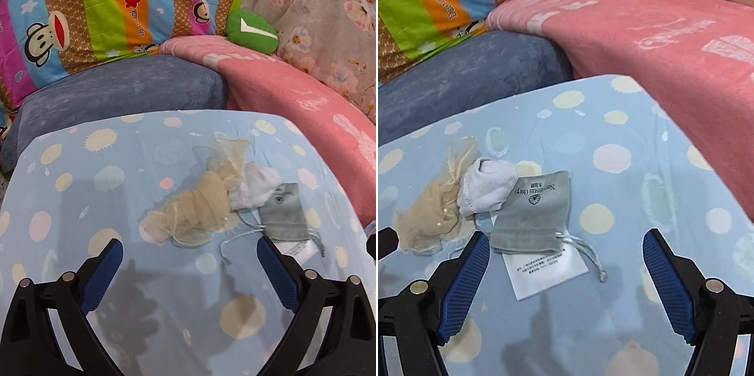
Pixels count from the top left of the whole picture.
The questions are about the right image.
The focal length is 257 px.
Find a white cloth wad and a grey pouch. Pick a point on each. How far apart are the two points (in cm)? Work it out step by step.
White cloth wad: at (486, 190), depth ≈ 25.1 cm
Grey pouch: at (534, 213), depth ≈ 25.6 cm
Offset across the image ≈ 5.3 cm
Depth offset = 25.6 − 25.1 = 0.5 cm
Distance = √(offset across the image² + depth offset²) = √(5.3² + 0.5²) = 5.3 cm
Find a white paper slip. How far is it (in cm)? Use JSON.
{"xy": [548, 271], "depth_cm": 22.0}
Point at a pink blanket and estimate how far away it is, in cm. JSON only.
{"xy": [710, 66], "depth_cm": 33.7}
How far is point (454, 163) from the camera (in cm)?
25.6
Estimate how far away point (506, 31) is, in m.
0.79
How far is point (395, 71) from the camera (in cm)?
71.8
